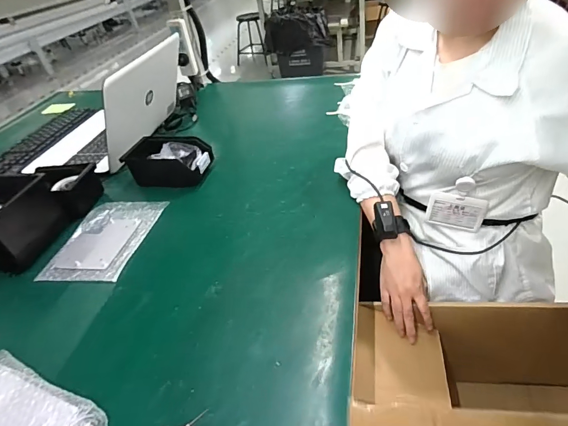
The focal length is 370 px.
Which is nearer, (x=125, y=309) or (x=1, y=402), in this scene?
(x=1, y=402)

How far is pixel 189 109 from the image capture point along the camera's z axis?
1176 mm

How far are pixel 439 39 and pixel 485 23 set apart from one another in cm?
10.0

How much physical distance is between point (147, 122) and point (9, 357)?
64.8 cm

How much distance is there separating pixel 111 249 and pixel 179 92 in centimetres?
69.9

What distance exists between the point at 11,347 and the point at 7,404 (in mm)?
129

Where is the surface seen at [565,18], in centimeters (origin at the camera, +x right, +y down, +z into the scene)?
(41.4, -28.7, 50.1)

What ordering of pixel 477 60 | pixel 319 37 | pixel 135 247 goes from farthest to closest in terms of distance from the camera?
pixel 319 37 > pixel 135 247 > pixel 477 60

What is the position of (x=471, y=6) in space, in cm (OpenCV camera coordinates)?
(26.4, -29.0, 49.3)

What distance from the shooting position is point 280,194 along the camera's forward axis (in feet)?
2.54

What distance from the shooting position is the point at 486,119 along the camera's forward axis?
1.831 ft

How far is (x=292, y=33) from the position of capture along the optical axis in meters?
2.65

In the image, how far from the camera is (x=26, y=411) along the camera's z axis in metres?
0.47

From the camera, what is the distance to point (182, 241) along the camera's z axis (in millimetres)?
703

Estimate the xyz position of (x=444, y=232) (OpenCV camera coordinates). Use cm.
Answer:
(31.9, 3.8, 70.3)

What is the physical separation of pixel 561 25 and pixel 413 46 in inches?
8.82

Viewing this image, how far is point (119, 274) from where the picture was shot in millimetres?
663

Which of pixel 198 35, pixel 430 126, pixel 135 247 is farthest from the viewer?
pixel 198 35

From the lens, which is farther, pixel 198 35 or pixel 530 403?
pixel 198 35

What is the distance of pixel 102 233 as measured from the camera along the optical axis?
758 millimetres

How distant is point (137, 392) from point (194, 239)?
281 mm

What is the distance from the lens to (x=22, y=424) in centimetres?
45.7

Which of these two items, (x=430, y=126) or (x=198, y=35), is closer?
(x=430, y=126)
